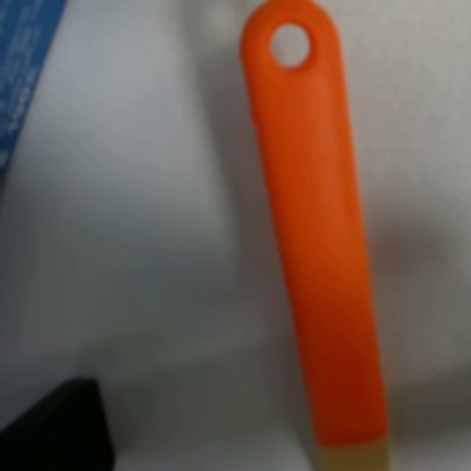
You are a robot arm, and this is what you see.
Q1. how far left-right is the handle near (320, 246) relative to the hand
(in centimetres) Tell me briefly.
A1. Looks like 0.3 centimeters to the left.

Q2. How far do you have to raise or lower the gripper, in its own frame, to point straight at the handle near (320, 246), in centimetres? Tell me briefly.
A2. About 3.8 centimeters up.

